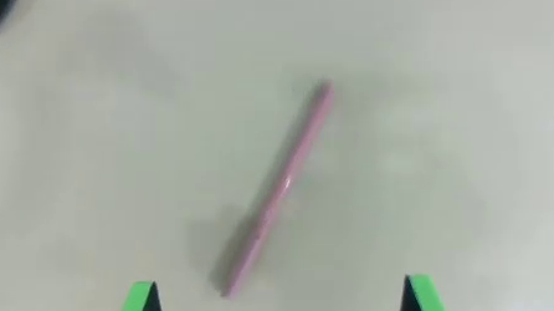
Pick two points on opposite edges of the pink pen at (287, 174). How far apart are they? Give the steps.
Physical span: about 13.9 cm
Opposite edges: (230, 297), (331, 84)
Span in pixels = sqrt((331 - 230)^2 + (297 - 84)^2) = 236 px
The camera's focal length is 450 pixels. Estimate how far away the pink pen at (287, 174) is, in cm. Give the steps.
Distance = focal length * physical span / span in pixels = 450 * 13.9 / 236 = 26.5 cm
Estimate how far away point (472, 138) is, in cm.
26.7
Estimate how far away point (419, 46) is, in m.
0.256
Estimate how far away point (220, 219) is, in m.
0.263
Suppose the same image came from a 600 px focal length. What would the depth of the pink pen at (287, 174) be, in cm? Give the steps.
Distance = focal length * physical span / span in pixels = 600 * 13.9 / 236 = 35.3 cm
